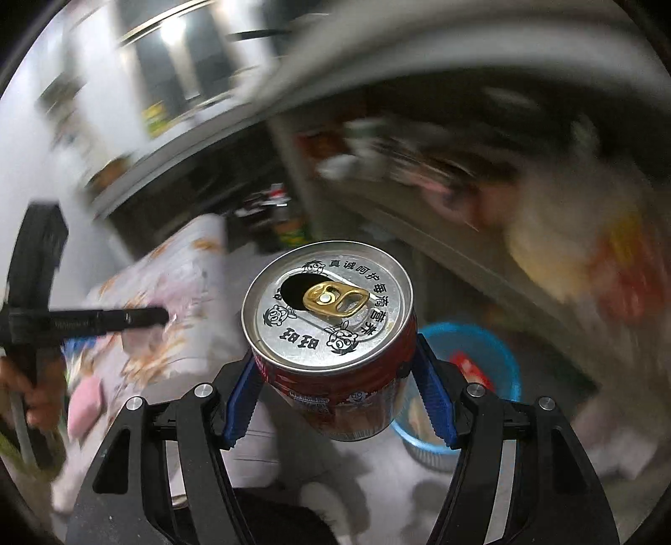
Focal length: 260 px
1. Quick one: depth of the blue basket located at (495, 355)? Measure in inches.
The blue basket located at (495, 355) sits about 15.9 inches away.
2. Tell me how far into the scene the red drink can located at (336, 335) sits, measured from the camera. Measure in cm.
It's about 8.0 centimeters away.
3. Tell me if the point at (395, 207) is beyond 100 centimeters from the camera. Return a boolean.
false
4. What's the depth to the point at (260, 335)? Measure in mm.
Roughly 82 millimeters.
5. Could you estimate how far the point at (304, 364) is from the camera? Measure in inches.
Estimated at 2.8 inches.
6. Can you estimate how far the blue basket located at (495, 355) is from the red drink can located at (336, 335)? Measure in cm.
~45.0 centimeters
